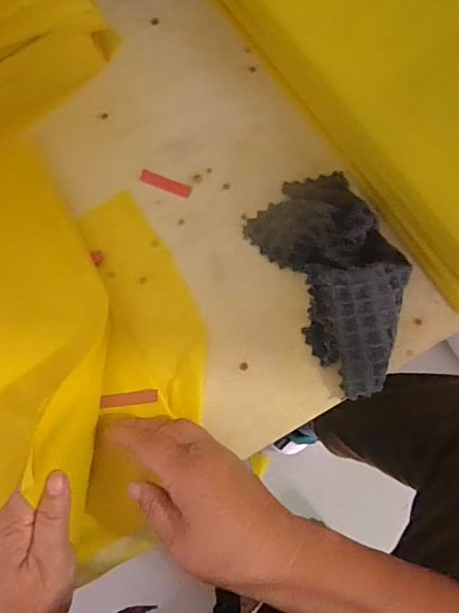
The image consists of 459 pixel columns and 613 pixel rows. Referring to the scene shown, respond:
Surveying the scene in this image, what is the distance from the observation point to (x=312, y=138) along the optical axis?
38.0 cm

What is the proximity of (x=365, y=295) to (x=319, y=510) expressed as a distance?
0.507m

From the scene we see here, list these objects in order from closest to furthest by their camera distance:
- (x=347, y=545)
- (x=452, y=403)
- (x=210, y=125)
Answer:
(x=347, y=545), (x=210, y=125), (x=452, y=403)

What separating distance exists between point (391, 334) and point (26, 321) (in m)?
0.284

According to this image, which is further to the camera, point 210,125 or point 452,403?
point 452,403

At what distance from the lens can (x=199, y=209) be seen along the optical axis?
38.0 cm

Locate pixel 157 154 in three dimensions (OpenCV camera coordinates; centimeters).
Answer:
(-6.3, -13.1, 39.3)

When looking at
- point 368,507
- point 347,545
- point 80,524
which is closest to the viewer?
point 347,545

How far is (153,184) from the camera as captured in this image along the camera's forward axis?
0.388 metres

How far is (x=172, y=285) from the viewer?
1.226 feet

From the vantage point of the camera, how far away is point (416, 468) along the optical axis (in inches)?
17.47

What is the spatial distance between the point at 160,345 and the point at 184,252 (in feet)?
0.256

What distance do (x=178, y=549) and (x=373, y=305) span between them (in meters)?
0.199

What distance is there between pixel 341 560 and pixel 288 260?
20.5 cm

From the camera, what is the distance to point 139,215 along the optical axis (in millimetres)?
386

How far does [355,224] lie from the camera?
335 mm

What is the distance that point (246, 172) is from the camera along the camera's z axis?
38.3 centimetres

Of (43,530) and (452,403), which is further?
(452,403)

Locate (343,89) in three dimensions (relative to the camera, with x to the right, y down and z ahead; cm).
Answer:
(6.5, -12.3, 26.0)

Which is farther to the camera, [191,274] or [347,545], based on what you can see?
[191,274]

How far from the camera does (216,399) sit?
34.9 centimetres

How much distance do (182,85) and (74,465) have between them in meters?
0.325

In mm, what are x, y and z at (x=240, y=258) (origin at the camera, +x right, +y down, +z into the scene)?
(9, -39, 368)
